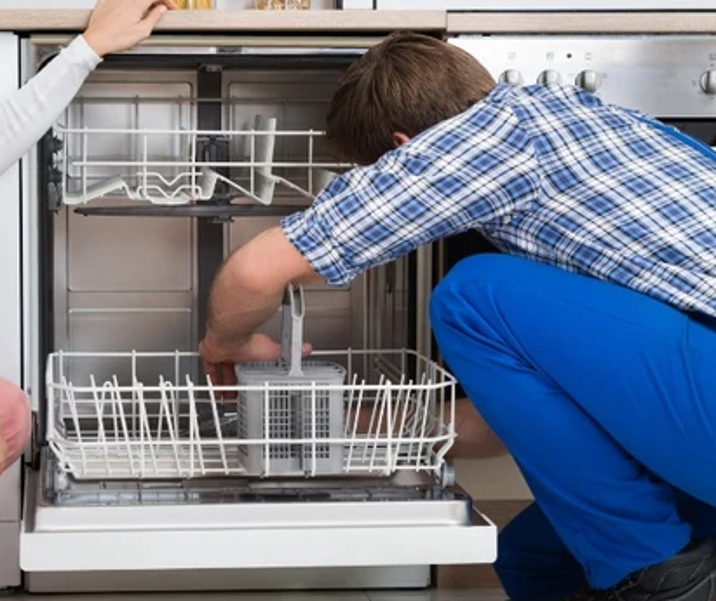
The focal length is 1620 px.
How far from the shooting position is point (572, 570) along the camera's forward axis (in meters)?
2.65

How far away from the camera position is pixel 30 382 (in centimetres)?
275

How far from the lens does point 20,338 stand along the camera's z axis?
272 centimetres

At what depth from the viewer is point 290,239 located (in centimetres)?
235

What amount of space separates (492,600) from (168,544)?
775 millimetres

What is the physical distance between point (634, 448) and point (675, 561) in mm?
185

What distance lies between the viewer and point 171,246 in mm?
3183

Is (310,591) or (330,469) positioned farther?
(310,591)

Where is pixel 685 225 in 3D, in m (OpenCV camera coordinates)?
(0.47, -0.11, 2.35)

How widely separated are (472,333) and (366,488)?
0.93 feet

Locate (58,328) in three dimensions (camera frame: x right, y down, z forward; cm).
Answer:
(-59, 5, 316)

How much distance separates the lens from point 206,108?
3.11m

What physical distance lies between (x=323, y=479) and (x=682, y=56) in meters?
1.02

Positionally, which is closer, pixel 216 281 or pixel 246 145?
pixel 216 281

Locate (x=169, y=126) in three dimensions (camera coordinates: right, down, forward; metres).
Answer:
(-0.36, -0.33, 3.10)

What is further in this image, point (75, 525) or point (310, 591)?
point (310, 591)

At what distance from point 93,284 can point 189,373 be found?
0.26 m

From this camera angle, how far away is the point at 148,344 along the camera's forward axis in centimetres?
318

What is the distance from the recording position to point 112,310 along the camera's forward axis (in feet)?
10.4

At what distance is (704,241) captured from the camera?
235cm

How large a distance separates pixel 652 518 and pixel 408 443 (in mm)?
380
